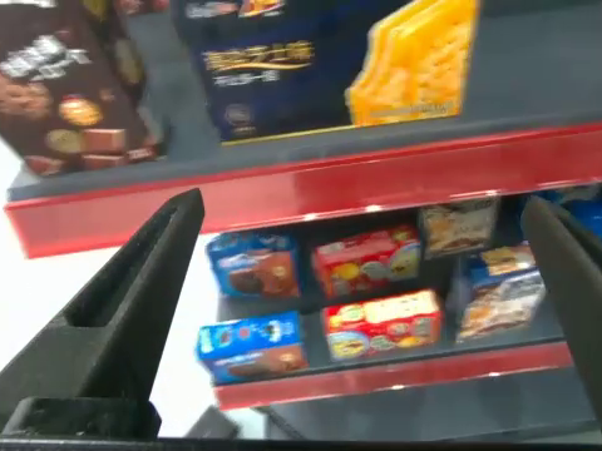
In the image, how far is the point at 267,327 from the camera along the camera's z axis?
506 millimetres

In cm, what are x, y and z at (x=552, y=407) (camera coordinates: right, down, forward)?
(50.4, 36.6, 78.1)

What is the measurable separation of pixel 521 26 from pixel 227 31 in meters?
0.243

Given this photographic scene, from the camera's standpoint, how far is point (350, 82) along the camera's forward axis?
23.2 centimetres

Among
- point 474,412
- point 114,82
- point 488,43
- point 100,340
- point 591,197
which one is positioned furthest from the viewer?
point 474,412

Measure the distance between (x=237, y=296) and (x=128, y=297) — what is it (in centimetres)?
55.3

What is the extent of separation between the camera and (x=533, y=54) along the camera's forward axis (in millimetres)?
286

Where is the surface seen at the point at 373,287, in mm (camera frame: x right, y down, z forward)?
(106, 90, 594)

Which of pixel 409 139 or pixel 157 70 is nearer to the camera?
pixel 409 139

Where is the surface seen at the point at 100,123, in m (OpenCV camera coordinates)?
(-0.113, -0.058, 0.242)

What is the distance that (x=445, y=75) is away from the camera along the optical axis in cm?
23.0

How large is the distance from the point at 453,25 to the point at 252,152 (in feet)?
0.433

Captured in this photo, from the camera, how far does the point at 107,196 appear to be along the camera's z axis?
0.254 m

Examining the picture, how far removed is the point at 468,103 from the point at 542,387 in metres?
0.783

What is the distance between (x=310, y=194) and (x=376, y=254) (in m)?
0.317

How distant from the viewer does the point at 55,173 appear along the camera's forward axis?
266 millimetres

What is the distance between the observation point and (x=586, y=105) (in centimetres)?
24.1

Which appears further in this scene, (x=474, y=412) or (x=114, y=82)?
(x=474, y=412)

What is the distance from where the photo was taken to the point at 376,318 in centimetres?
49.1

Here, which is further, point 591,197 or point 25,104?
point 591,197

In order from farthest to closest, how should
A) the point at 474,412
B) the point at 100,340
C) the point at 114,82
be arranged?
1. the point at 474,412
2. the point at 114,82
3. the point at 100,340

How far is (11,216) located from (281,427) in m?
0.737

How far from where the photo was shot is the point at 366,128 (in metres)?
0.253
